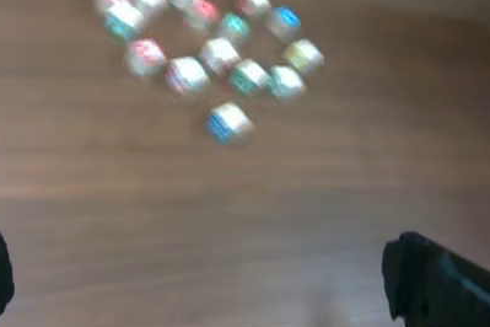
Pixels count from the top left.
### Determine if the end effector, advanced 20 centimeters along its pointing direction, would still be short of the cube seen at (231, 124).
Yes

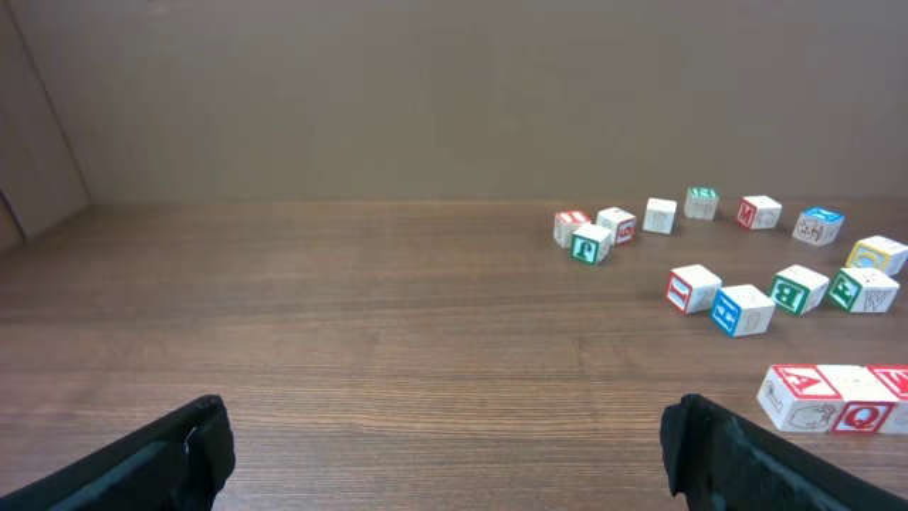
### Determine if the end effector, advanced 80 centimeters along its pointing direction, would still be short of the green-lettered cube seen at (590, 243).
No

